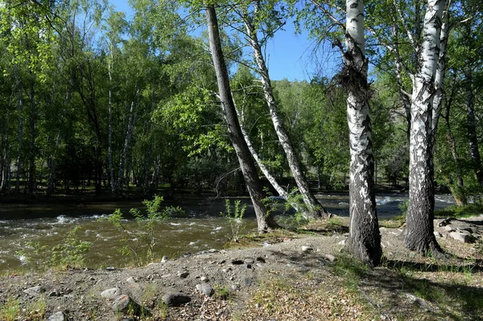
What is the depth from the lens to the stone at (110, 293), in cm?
398.8
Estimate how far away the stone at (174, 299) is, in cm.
403.9
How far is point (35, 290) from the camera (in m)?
3.928
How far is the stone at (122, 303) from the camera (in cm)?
371.1
